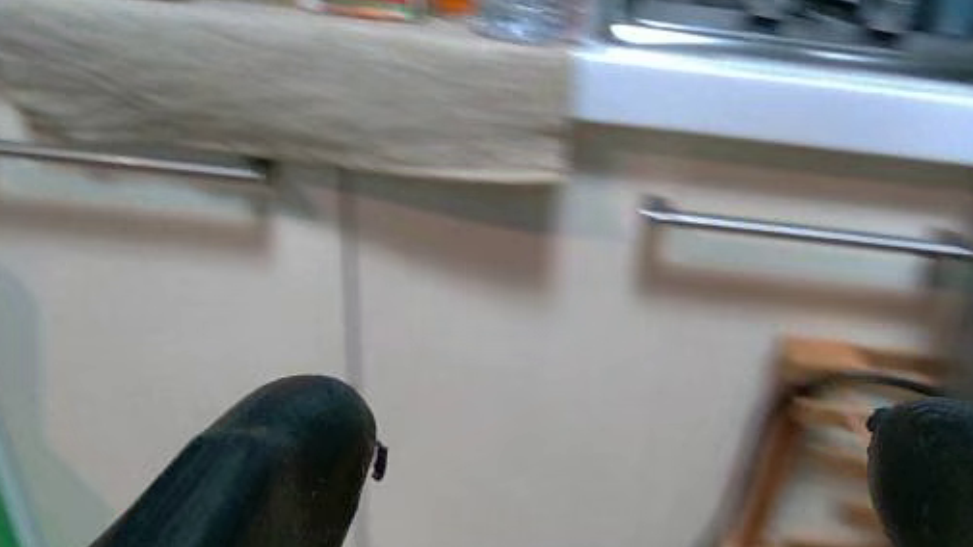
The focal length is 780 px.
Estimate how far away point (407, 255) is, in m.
0.50
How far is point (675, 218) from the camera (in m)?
0.45
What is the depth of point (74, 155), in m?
0.47
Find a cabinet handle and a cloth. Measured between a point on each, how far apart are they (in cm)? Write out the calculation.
Cabinet handle: pixel (656, 210), depth ~ 45.9 cm
Cloth: pixel (432, 99), depth ~ 42.6 cm
Offset in the image plane ~ 13.8 cm
Depth offset = 45.9 - 42.6 = 3.3 cm
Total distance = sqrt(offset in the image plane**2 + depth offset**2) = sqrt(13.8**2 + 3.3**2) = 14.2 cm
